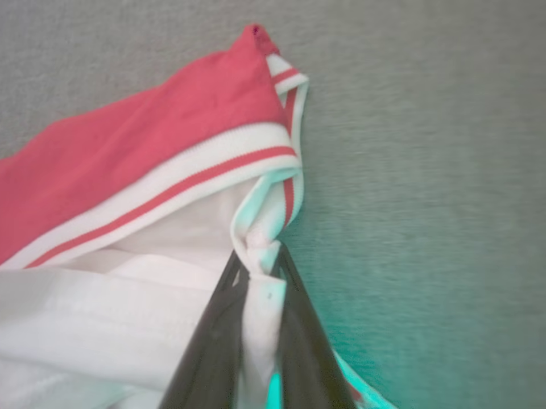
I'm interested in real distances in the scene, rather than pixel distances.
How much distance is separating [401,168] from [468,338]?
0.228 ft

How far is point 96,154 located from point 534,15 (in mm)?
198

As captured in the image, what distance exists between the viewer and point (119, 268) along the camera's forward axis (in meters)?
0.099

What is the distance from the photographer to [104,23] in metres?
0.140

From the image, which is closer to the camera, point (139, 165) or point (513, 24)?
point (139, 165)

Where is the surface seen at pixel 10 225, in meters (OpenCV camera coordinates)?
(-0.113, 0.009, 0.110)

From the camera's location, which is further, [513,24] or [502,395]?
[513,24]

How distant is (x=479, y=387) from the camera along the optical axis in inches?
3.98

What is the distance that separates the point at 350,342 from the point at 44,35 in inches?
8.21

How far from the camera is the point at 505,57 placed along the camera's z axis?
0.411ft

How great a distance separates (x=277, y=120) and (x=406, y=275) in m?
0.076

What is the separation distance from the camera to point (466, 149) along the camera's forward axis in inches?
4.59

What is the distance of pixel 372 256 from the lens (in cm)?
11.0

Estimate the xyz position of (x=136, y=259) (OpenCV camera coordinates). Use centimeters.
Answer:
(-5.1, 2.0, 10.0)

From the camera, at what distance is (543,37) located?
5.01 inches

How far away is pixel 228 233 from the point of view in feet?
0.324

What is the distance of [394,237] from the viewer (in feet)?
0.364

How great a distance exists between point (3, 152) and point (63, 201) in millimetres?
56

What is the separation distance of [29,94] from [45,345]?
0.399ft

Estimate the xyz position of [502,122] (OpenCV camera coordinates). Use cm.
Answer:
(9.3, -3.3, 11.9)

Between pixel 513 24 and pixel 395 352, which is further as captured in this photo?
pixel 513 24
